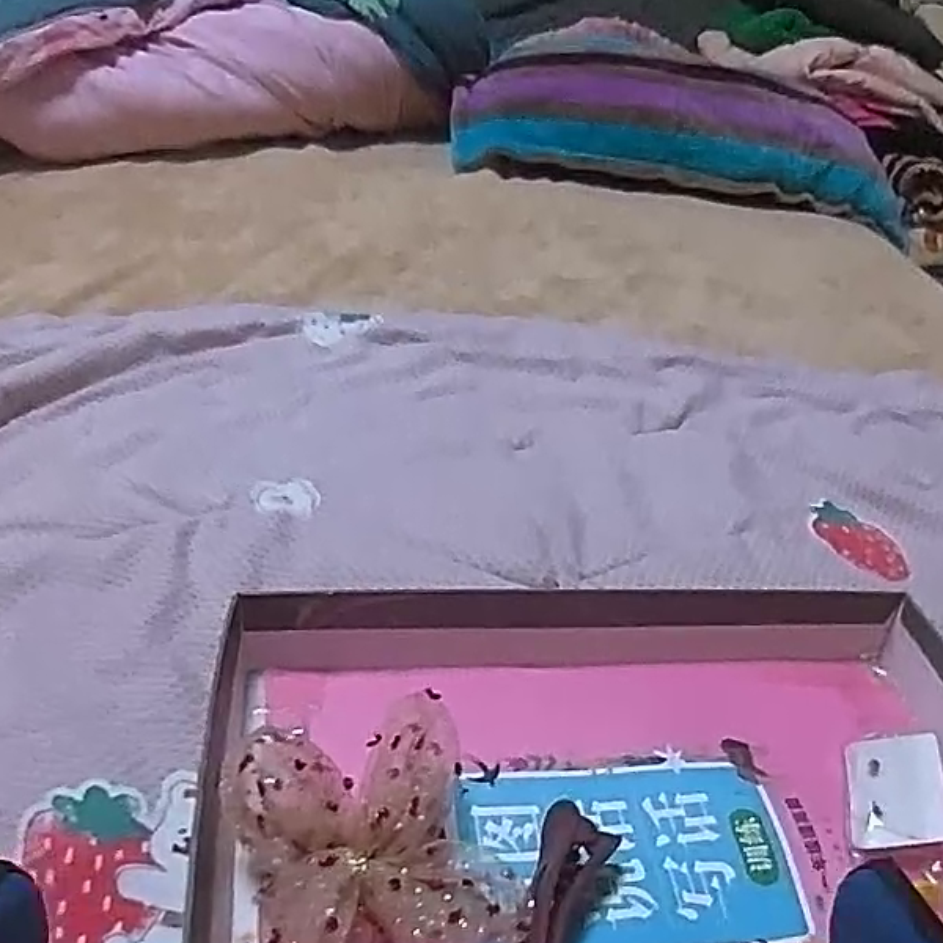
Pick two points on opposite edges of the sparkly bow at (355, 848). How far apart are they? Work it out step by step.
Physical size ≈ 6.8 cm
Endpoints: (253, 883), (453, 815)
Size in pixels = √((453 - 253)² + (883 - 815)²) = 211 px
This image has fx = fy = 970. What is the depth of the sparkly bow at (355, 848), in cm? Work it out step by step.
Depth = focal length × physical size / size in pixels = 970 × 6.8 / 211 = 31.3 cm
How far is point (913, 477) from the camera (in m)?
0.562
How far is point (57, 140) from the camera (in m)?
1.052
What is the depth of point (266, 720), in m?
0.371
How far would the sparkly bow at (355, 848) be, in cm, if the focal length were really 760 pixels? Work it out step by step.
Depth = focal length × physical size / size in pixels = 760 × 6.8 / 211 = 24.5 cm
